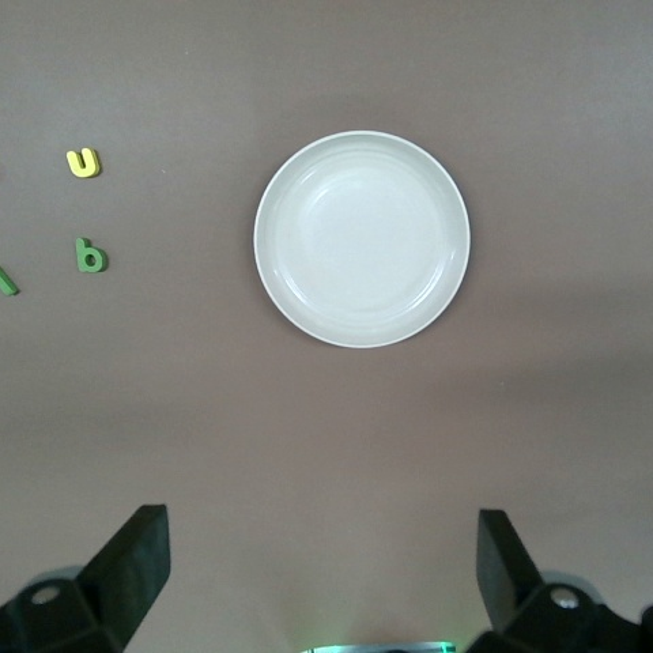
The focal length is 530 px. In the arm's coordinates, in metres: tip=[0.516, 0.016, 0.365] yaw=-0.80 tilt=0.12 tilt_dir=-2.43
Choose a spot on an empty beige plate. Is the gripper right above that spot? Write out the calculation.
Empty beige plate: at (362, 238)
Going straight down, the gripper lands at: (350, 303)
Offset right in the picture ≈ 0.012 m
Offset up in the picture ≈ 0.062 m
Picture right, in the arm's axes = (cos(yaw), sin(yaw)) = (cos(-0.80), sin(-0.80)) = (0.697, -0.717)
Picture up, in the arm's axes = (-sin(yaw), cos(yaw)) = (0.717, 0.697)
Move = offset right × picture right + offset up × picture up = 0.012 × (0.697, -0.717) + 0.062 × (0.717, 0.697) = (0.053, 0.035) m
Target = tip + move = (0.516, 0.016) + (0.053, 0.035) = (0.569, 0.051) m
Distance to move = √(0.053² + 0.035²) = 0.064 m
Lined up (within 0.02 m)? 0.064 ≥ 0.02, so no
